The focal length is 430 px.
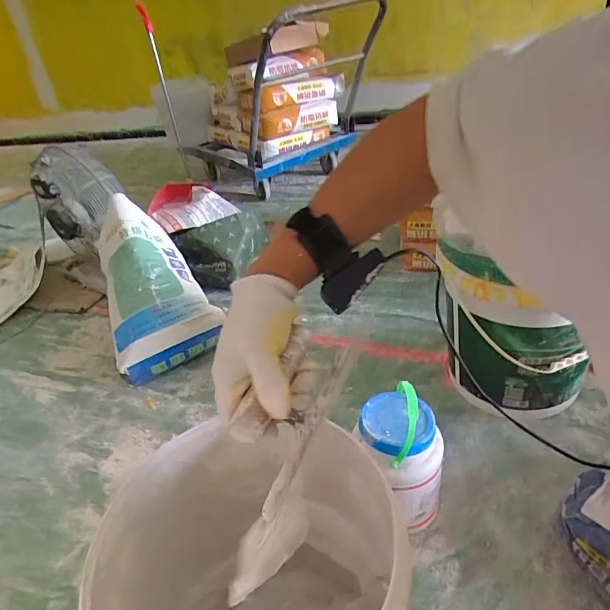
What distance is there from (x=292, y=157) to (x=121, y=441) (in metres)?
1.291

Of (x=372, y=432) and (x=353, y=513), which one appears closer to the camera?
(x=353, y=513)

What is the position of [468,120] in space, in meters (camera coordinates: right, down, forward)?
(0.134, -0.151, 0.356)

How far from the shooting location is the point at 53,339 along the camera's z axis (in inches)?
50.58

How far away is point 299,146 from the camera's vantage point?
6.010 ft

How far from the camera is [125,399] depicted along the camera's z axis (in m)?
1.056

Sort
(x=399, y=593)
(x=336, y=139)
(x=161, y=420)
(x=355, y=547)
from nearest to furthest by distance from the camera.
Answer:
1. (x=399, y=593)
2. (x=355, y=547)
3. (x=161, y=420)
4. (x=336, y=139)

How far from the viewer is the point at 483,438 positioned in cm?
83.6

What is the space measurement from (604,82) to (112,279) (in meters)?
1.062

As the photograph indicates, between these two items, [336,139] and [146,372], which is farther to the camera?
[336,139]

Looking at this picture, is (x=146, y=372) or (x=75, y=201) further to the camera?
(x=75, y=201)

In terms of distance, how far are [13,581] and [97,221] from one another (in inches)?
39.37

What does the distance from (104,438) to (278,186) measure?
142.0cm

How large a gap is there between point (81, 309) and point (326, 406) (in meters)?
1.249

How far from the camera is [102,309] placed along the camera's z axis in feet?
4.514

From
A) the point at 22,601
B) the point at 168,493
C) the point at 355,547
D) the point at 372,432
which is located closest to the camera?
the point at 168,493

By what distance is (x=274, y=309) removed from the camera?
38.5 cm

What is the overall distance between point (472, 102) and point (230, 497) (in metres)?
0.538

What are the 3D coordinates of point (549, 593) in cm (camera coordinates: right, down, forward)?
(35.1, 41.5, 62.4)

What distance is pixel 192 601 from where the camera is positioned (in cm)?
56.7

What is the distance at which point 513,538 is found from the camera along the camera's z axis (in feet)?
2.258

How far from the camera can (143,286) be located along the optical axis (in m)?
1.068

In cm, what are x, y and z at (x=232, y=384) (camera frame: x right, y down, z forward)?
(-6.4, 7.0, 38.4)
